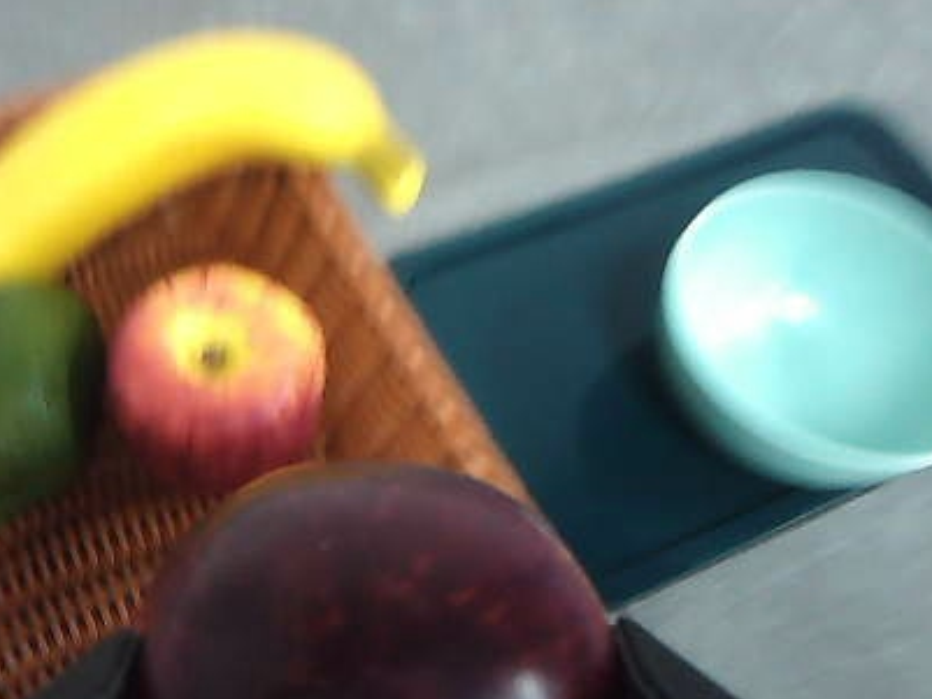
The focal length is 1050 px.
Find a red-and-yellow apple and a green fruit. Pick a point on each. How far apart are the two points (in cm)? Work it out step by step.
Red-and-yellow apple: pixel (214, 354), depth ≈ 31.7 cm
Green fruit: pixel (8, 388), depth ≈ 31.8 cm
Difference across the image ≈ 6.3 cm
Depth difference = 31.8 - 31.7 = 0.1 cm
Straight-line distance = √(difference across the image² + depth difference²) = √(6.3² + 0.1²) = 6.3 cm
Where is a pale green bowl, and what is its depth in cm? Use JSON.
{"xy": [844, 344], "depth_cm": 42.4}
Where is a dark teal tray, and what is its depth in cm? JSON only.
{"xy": [535, 303], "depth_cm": 43.1}
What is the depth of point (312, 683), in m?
0.098
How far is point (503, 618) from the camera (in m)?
0.102
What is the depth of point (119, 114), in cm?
34.8
